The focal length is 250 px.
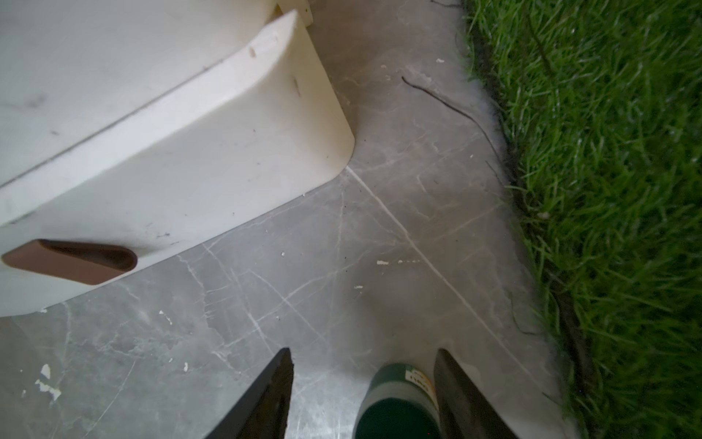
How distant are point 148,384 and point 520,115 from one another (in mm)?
245

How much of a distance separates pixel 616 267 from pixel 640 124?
0.198 ft

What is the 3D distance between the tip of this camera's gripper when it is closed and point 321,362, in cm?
4.1

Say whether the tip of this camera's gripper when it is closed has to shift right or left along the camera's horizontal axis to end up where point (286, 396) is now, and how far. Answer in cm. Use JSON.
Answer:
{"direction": "left", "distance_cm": 2.6}

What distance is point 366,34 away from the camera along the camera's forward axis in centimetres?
16.0

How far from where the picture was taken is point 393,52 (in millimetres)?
154

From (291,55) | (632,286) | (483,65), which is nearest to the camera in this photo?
(291,55)

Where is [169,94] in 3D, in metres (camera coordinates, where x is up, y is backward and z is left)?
(0.035, -0.072, 0.055)

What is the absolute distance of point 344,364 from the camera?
125 millimetres

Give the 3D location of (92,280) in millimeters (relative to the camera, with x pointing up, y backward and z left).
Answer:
(-25, -109, 117)

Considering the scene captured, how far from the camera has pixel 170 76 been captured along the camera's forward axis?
6.8 cm

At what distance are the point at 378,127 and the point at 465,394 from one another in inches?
4.88

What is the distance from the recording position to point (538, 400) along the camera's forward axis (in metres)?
0.108

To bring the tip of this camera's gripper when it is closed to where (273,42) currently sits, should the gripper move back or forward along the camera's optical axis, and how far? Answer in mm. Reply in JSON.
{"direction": "back", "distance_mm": 28}

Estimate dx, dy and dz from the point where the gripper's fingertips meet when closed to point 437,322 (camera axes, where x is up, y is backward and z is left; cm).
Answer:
(0.4, -2.6, -3.8)

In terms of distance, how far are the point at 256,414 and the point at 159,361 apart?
0.121 meters

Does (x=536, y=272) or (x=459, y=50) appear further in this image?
(x=459, y=50)

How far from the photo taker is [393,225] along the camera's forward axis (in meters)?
0.133

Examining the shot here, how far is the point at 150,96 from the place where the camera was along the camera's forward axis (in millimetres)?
71

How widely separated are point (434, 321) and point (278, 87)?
11.4 centimetres

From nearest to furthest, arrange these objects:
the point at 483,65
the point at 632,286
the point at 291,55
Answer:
the point at 291,55 → the point at 632,286 → the point at 483,65

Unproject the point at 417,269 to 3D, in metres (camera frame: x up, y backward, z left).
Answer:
(-0.023, -0.127, -0.031)

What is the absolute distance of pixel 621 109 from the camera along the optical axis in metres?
0.111

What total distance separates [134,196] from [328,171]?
0.263 ft

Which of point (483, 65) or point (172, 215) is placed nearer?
point (172, 215)

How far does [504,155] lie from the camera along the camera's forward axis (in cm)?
13.1
